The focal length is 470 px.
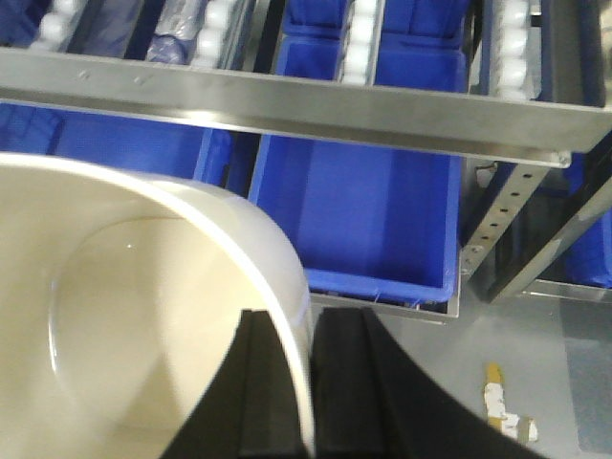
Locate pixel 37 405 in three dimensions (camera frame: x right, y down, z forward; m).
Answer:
(-0.089, 0.064, 0.159)

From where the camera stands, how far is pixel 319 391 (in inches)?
3.35

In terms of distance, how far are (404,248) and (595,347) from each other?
59.5 centimetres

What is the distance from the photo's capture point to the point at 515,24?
0.485m

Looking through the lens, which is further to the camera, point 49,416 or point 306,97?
point 306,97

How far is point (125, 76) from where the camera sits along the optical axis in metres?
0.461

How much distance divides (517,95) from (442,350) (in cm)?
82.5

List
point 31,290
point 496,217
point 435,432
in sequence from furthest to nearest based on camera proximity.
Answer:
point 496,217 → point 31,290 → point 435,432

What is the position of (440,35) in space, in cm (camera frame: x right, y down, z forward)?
(26.4, -35.1, 94.4)

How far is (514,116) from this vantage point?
42.0 centimetres

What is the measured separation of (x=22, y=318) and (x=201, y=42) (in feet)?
1.314

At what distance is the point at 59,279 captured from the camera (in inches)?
6.45

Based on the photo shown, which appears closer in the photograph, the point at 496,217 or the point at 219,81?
the point at 219,81

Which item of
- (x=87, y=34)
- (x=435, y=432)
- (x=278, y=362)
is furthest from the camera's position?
(x=87, y=34)

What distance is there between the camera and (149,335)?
0.167 m

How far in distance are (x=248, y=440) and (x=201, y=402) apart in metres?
0.012

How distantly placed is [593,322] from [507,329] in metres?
0.202

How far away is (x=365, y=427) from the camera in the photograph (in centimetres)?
7.6

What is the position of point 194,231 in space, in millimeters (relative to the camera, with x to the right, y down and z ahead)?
(-39, 6, 166)

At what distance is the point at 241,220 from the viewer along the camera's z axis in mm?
116

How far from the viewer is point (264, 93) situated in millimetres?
458

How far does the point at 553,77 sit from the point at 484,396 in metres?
0.849

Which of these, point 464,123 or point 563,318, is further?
point 563,318
